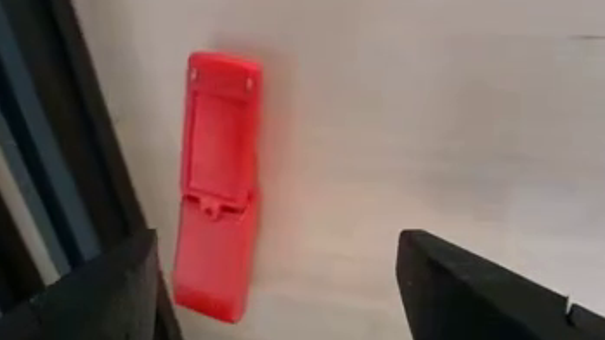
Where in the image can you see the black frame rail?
(4, 134)

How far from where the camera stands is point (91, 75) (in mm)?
153

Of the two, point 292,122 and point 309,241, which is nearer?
point 292,122

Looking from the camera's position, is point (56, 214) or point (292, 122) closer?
point (292, 122)

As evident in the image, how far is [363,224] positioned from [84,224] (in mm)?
87

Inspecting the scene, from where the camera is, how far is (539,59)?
0.397ft

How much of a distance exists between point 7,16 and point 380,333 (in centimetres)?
15.7

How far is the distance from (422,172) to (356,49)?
3.9cm

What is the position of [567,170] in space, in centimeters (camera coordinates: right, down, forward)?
(6.0, 0.0, 13.8)

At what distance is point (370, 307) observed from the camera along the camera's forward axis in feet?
0.643

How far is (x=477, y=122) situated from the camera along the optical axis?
0.135 metres

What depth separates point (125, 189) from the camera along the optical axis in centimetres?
18.0

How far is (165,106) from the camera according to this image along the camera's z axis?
0.158m

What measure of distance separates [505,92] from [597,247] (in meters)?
0.052

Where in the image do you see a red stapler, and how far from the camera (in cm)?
[222, 209], 15.1 cm

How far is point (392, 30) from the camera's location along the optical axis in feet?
0.409

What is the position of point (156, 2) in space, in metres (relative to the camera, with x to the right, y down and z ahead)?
(-0.036, -0.041, 0.134)

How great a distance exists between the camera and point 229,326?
0.765ft

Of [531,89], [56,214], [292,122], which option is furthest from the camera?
[56,214]
